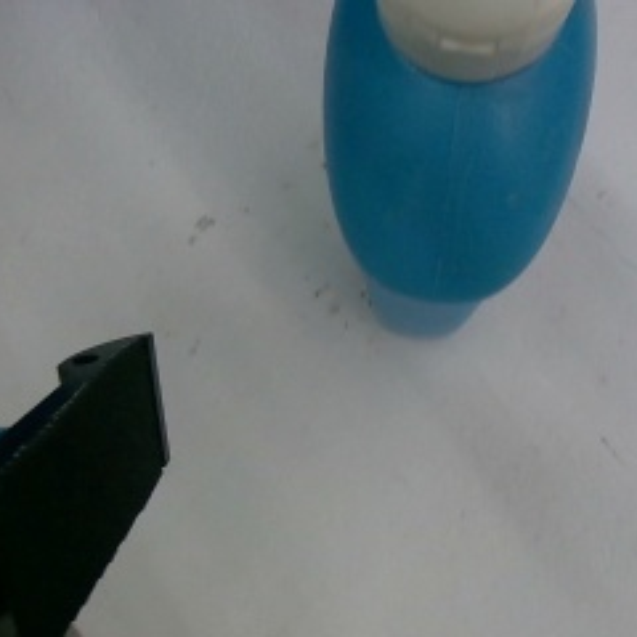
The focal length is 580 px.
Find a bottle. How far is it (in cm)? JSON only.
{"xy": [455, 160], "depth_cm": 10.1}
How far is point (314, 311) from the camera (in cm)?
26.8
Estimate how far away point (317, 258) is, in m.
0.270
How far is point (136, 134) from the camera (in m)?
0.281
